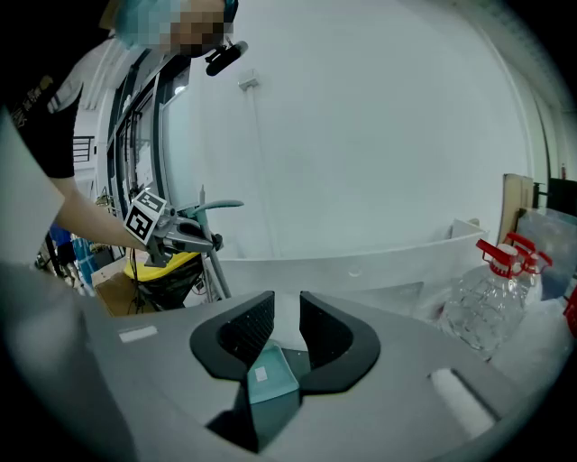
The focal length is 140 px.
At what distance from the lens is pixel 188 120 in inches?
21.20

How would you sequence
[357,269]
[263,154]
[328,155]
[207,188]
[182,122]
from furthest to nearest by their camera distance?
[182,122] > [207,188] > [263,154] > [328,155] > [357,269]

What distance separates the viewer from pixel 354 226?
0.501 m

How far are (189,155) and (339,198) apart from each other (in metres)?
0.777

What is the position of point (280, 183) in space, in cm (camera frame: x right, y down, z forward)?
(-3.3, -16.7, 52.6)

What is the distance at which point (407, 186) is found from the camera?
41.3cm

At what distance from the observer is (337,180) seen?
474mm

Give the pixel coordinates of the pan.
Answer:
(266, 379)

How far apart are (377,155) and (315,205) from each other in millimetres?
300

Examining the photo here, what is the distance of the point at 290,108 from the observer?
438 mm

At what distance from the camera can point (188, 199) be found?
1.099 metres

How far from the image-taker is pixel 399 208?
1.446ft

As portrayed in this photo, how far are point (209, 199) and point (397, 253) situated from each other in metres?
0.779

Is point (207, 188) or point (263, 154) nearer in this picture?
point (263, 154)

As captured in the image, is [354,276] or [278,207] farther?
[278,207]

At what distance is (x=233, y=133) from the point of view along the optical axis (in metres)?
0.514

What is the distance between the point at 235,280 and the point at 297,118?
2.095 feet

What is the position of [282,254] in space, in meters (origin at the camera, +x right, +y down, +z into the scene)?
(-0.030, 0.130, 0.608)
